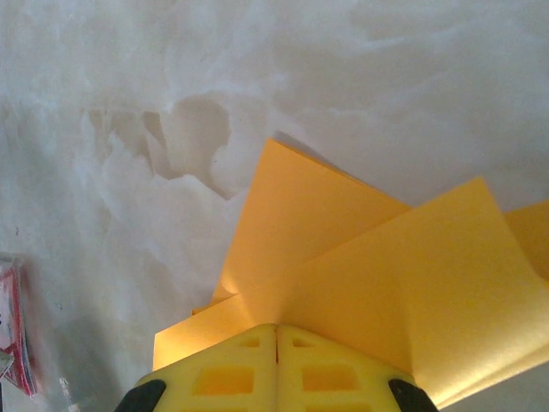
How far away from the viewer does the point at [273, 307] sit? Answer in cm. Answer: 9.1
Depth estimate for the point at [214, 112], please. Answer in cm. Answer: 10.0
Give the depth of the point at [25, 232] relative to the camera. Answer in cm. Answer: 19.4
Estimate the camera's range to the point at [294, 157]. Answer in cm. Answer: 8.5
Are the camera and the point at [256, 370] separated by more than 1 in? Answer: Yes.
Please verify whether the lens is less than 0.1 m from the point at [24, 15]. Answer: No.
